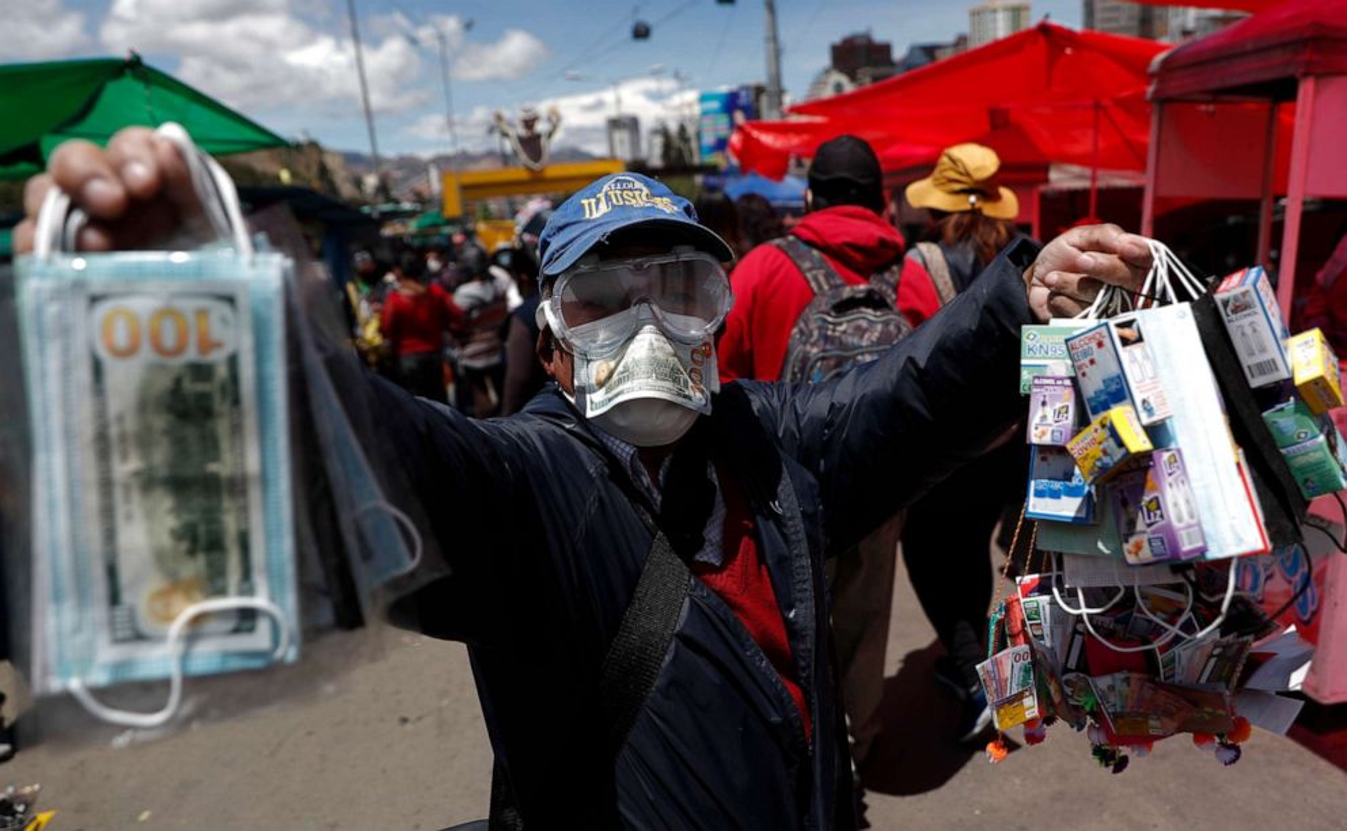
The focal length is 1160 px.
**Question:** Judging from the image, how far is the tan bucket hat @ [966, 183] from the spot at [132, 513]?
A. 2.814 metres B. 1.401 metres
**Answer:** A.

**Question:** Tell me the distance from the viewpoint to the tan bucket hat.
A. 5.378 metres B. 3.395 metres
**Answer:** B.

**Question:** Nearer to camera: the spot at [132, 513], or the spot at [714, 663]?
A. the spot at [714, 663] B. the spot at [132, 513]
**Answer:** B.

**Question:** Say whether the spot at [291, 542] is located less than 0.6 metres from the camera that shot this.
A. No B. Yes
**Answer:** A.

